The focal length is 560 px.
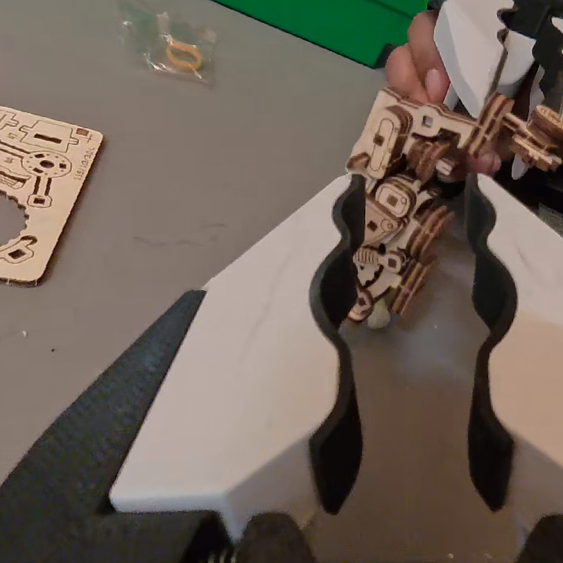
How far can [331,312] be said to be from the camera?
97 millimetres

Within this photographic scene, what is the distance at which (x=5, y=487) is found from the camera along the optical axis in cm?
7.7

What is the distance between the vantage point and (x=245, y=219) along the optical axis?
26.2cm

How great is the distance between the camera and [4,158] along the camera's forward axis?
24.3cm

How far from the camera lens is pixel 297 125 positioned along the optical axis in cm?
33.0

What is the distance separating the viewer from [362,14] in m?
0.391

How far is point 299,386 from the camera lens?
80 millimetres

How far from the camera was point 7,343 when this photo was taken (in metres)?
0.195

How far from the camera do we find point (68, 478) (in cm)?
7.6
